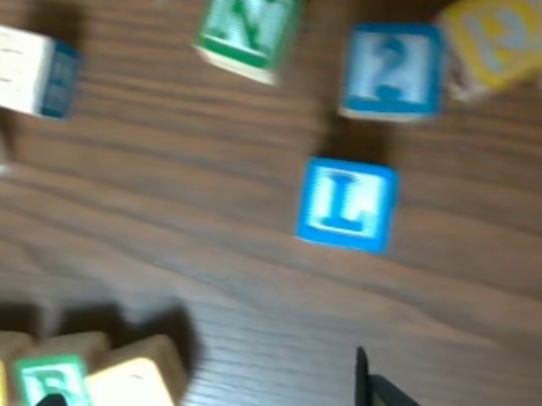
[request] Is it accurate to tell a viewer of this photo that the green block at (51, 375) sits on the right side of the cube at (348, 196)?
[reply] No
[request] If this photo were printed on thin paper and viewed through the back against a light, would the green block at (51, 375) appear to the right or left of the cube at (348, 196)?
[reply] Right
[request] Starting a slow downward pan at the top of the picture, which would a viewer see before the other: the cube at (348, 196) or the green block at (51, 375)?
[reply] The cube
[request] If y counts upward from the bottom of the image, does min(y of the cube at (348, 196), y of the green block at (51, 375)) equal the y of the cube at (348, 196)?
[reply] No
